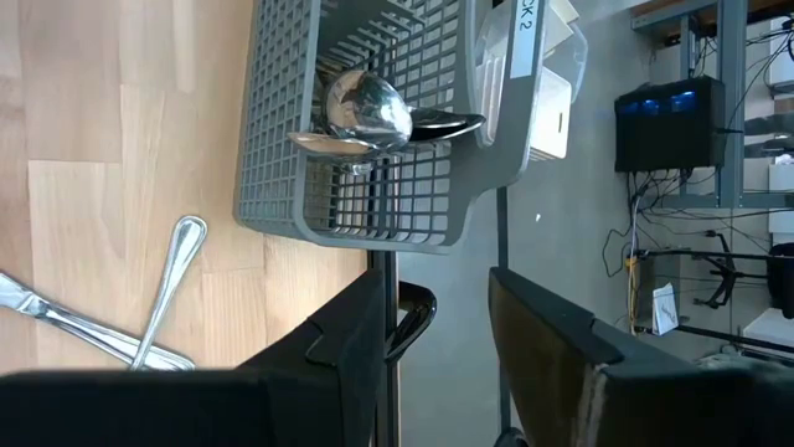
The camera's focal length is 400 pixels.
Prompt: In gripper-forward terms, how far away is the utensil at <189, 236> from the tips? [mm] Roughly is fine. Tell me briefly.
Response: The utensil at <189, 236>: 174 millimetres.

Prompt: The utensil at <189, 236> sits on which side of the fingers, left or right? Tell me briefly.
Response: I'd say left.

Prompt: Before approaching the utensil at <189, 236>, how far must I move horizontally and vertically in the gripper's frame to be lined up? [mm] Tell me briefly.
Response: It's 162 millimetres left and 56 millimetres down.

